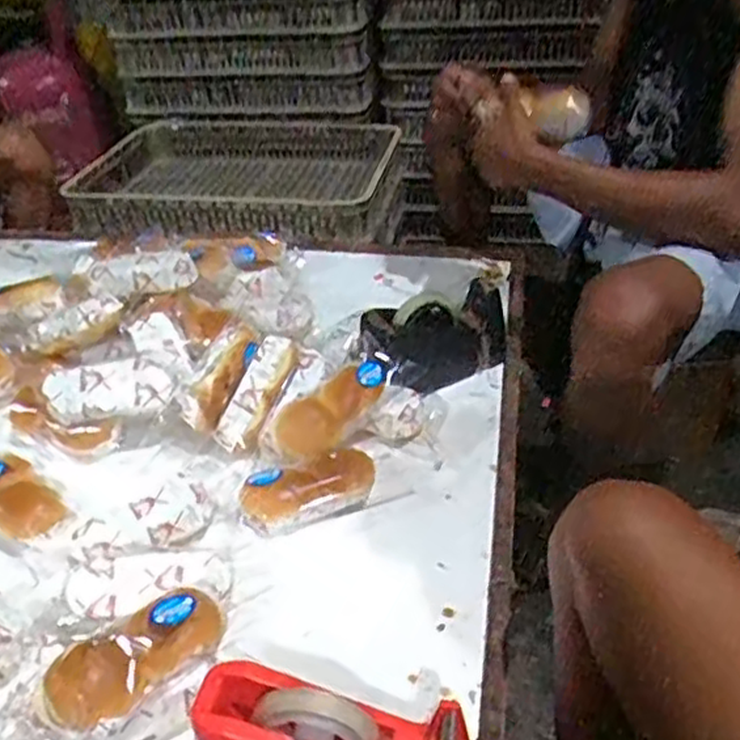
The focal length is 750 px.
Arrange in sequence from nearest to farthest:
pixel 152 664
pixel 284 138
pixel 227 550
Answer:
pixel 152 664 < pixel 227 550 < pixel 284 138

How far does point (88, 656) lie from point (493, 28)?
72.58 inches

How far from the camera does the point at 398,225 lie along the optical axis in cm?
187.6

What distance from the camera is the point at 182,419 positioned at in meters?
0.91

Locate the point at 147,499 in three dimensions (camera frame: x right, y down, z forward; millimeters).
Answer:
(-229, 134, 775)

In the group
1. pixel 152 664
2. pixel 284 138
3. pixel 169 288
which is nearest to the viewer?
pixel 152 664

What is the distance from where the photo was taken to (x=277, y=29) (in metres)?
1.82

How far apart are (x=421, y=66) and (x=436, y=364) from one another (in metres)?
1.11

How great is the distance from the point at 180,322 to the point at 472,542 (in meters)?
0.47

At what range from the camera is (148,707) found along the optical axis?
593 mm

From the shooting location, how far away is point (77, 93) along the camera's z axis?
2207 mm

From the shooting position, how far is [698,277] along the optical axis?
87.7 centimetres

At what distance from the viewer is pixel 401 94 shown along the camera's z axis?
74.50 inches

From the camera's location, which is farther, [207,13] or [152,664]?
[207,13]

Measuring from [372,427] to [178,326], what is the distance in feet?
0.96

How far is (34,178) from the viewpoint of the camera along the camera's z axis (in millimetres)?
1605

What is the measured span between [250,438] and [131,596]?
249mm

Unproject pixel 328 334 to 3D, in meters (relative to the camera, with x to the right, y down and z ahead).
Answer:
(-0.059, -0.050, 1.052)

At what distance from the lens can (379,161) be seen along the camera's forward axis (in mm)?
1712

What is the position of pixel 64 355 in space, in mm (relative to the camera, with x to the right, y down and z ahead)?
(-408, -19, 1011)

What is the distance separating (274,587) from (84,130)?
193.3cm

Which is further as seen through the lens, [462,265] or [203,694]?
[462,265]

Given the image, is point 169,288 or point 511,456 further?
point 169,288
